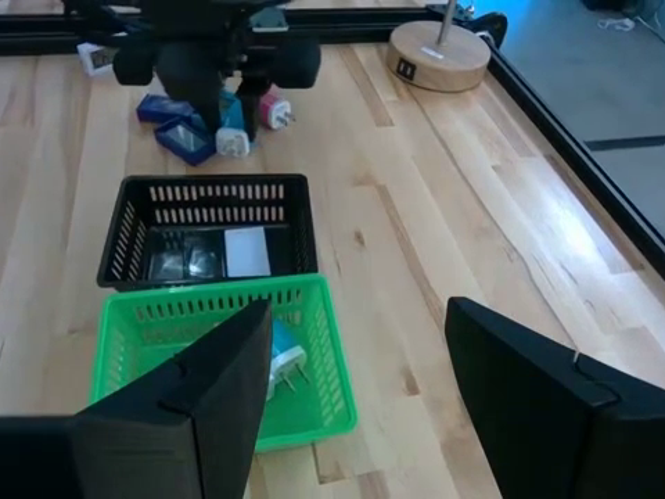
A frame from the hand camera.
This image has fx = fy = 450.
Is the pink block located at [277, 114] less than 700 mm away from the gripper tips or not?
yes
